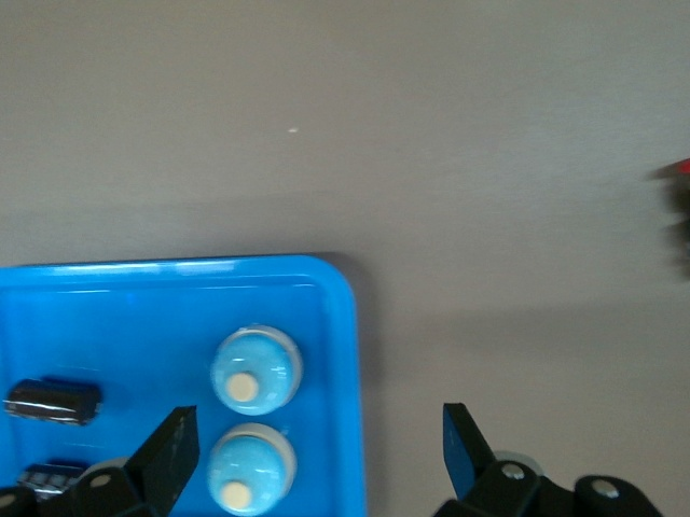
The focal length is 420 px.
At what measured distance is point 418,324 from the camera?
0.307m

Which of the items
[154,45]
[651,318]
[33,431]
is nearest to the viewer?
[651,318]

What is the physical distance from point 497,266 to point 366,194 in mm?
107

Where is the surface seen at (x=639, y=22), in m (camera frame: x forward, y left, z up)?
(0.267, -0.189, 0.154)

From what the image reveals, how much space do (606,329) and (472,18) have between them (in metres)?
0.234

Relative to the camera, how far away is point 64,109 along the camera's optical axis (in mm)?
323

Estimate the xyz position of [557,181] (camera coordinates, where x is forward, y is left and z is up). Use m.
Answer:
(0.284, -0.144, 0.054)

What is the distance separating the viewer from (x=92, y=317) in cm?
33.6

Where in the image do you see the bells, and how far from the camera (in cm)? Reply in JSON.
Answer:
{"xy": [251, 465], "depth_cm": 30.1}

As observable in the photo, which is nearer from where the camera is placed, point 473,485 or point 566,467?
point 473,485

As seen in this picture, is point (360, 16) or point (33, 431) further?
point (33, 431)

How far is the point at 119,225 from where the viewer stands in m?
0.328

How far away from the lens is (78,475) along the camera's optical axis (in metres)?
0.339

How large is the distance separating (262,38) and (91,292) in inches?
9.39

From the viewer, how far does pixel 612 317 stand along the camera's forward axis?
290 millimetres

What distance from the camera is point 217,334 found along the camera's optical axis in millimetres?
324

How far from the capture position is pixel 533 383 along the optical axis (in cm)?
30.2

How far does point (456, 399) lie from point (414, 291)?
0.087m
